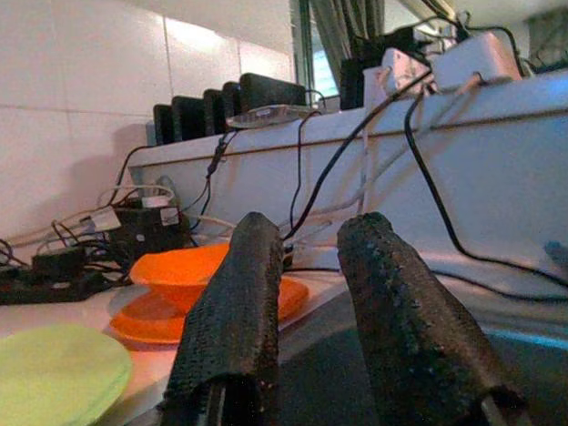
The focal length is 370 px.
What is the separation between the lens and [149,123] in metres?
0.920

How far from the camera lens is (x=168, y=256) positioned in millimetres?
511

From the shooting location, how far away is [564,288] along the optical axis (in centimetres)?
36.3

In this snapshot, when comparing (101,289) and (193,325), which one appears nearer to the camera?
(193,325)

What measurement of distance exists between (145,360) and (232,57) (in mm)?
993

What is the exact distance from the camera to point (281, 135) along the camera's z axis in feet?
1.847

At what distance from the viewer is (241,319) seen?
62 mm

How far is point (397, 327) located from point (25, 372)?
39.1 cm

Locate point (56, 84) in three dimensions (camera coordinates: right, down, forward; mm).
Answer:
(-492, -279, 775)

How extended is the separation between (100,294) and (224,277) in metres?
0.568

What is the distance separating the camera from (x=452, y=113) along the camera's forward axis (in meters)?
0.406

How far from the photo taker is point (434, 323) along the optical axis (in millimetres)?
61

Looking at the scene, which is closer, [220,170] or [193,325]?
[193,325]

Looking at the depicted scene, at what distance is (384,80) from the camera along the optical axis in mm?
470

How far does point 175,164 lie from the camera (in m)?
0.787

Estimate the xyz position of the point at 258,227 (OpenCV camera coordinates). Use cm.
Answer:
(-0.7, 0.4, 9.7)

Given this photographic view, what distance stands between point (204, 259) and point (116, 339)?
16.5 centimetres

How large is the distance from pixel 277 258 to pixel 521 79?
0.398 meters

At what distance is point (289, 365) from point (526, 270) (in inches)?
10.21

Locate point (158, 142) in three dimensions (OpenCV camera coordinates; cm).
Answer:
(-29.9, -16.8, 86.2)

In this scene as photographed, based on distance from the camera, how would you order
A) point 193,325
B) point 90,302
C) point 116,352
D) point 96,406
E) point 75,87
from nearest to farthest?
point 193,325, point 96,406, point 116,352, point 90,302, point 75,87

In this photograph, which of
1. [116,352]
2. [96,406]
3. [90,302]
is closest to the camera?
[96,406]

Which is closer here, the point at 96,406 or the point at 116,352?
the point at 96,406
